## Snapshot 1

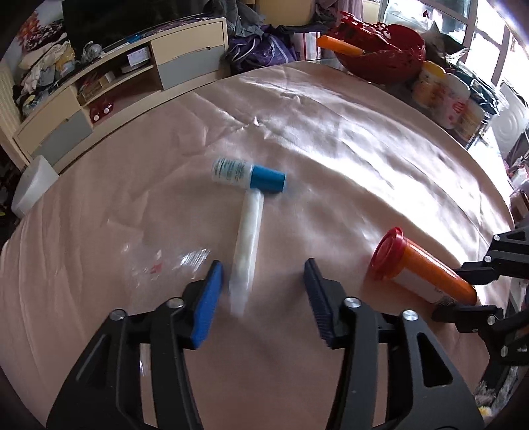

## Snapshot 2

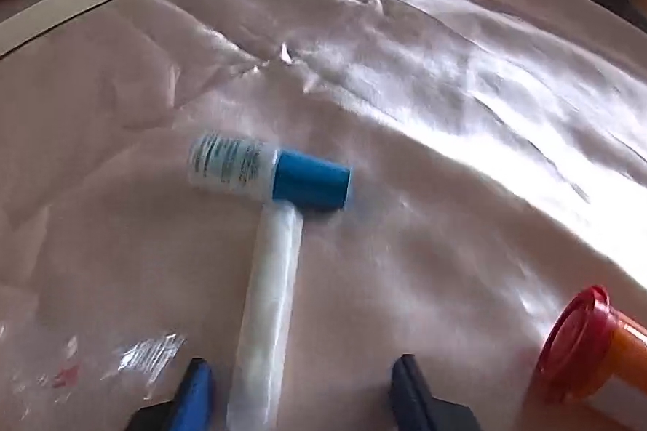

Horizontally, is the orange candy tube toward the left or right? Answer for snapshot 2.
right
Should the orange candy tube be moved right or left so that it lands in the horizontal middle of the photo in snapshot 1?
left
